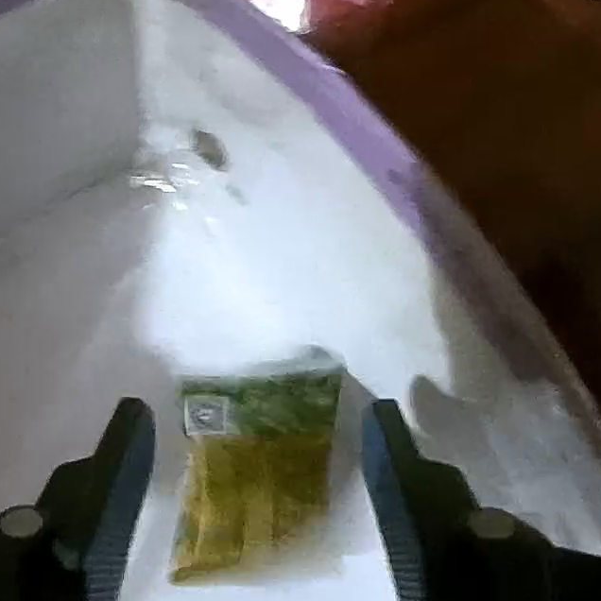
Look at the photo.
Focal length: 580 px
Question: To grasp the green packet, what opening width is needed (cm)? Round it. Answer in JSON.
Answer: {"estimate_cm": 5}

